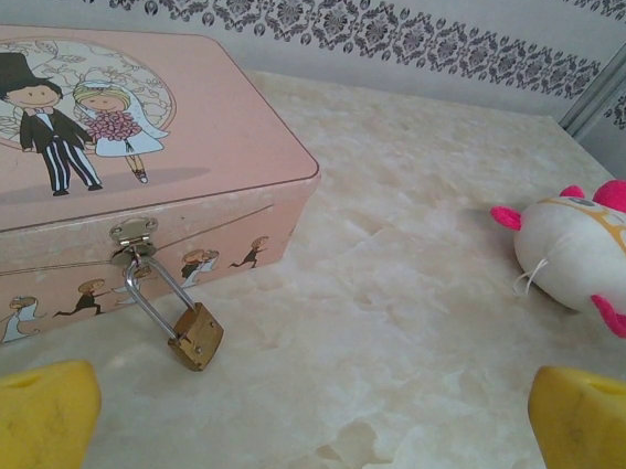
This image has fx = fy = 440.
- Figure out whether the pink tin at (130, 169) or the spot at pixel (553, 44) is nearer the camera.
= pink tin at (130, 169)
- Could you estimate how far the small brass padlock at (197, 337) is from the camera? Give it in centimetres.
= 24.2
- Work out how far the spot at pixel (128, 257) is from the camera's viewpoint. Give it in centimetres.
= 22.1
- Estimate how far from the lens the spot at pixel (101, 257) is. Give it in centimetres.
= 21.4
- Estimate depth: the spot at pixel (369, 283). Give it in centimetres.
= 34.3
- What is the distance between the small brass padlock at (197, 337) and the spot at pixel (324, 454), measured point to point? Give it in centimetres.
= 9.6
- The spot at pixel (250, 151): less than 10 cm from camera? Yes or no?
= no
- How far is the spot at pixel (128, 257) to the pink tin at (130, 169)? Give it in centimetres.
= 4.5
